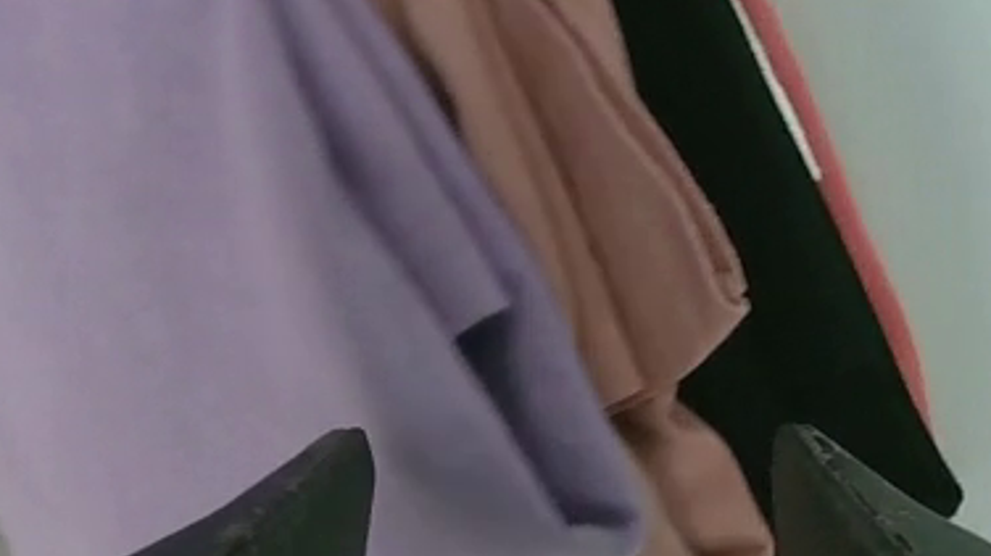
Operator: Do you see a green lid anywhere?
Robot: No.
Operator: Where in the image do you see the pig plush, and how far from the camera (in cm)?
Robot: This image doesn't seem to have a pig plush in it.
Operator: Locate the lavender t-shirt and estimate the distance from the camera (cm).
Robot: <125, 167>, 19 cm
